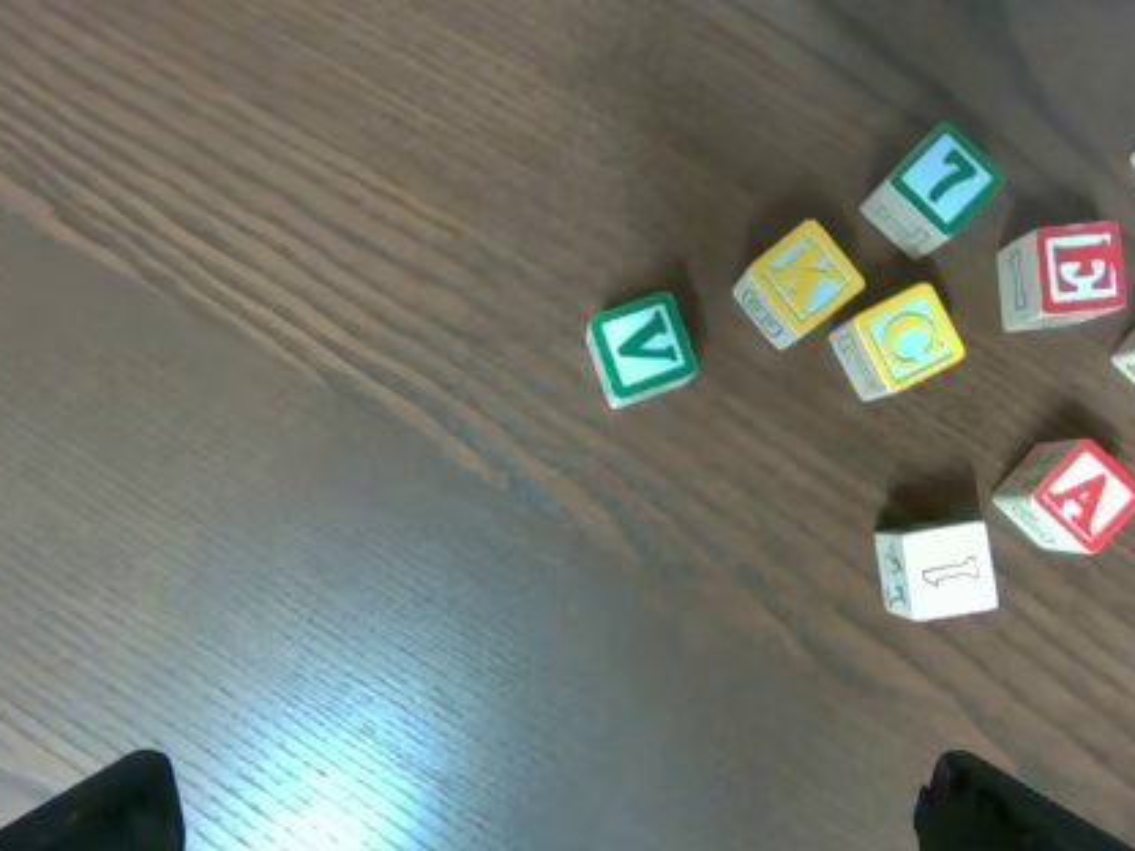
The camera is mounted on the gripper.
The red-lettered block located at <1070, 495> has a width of 39 mm.
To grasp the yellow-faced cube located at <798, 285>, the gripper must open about 38 mm.
